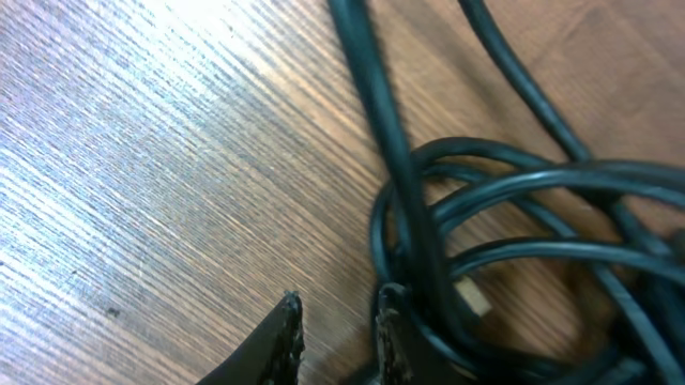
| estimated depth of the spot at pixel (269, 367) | 6.2 centimeters |
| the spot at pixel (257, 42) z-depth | 10.8 centimeters |
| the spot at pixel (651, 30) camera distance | 12.3 centimeters |
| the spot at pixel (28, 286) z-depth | 10.5 centimeters |
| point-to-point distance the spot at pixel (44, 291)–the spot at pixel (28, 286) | 0.5 centimeters |
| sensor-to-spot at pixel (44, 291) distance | 10.6 centimeters |
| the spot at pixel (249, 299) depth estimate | 11.3 centimeters |
